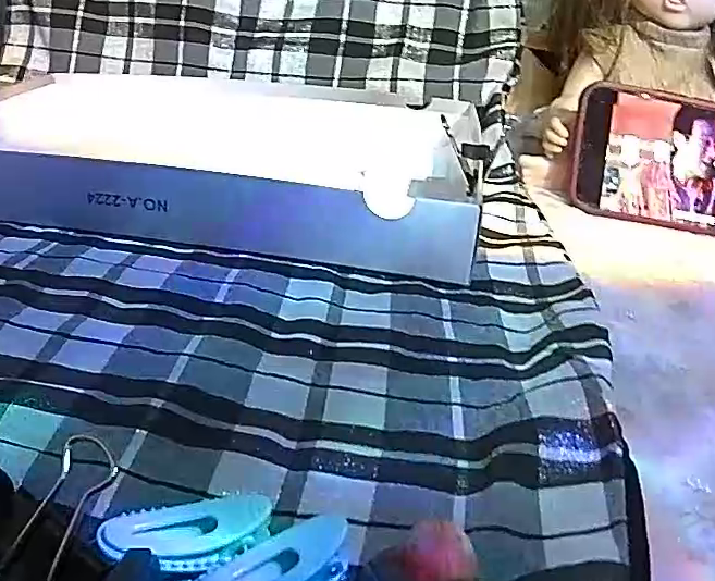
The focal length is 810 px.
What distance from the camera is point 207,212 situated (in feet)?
1.110

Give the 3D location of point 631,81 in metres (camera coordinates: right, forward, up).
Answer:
(0.189, 0.524, 0.145)

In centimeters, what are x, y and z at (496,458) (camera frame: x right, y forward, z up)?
(3.9, 22.1, -4.6)

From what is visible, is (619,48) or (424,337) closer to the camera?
(424,337)

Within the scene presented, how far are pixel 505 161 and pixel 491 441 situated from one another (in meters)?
0.310

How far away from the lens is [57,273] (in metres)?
0.303

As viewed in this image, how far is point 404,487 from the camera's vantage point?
212mm

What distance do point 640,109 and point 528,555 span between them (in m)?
0.350

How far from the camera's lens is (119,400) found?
228 mm

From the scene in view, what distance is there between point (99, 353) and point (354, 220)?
0.124m

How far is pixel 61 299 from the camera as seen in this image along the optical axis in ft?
0.926

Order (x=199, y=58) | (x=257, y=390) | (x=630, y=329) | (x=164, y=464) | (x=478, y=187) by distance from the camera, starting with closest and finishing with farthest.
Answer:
1. (x=164, y=464)
2. (x=257, y=390)
3. (x=630, y=329)
4. (x=478, y=187)
5. (x=199, y=58)

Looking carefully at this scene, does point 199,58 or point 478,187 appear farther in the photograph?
point 199,58

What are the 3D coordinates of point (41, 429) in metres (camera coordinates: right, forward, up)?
(-0.087, 0.211, -0.038)

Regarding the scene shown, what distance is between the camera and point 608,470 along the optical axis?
0.704 feet

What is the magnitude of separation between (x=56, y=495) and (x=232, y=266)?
0.158 meters

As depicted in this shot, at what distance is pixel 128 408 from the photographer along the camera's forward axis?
0.739 ft

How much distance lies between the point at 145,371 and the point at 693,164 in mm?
365

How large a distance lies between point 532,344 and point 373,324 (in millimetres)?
59

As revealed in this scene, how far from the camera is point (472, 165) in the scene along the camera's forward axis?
40.8 centimetres

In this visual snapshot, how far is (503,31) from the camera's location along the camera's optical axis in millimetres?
545

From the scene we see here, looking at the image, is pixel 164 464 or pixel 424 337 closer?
pixel 164 464

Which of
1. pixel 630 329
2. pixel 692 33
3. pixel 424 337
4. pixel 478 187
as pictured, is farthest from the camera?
pixel 692 33
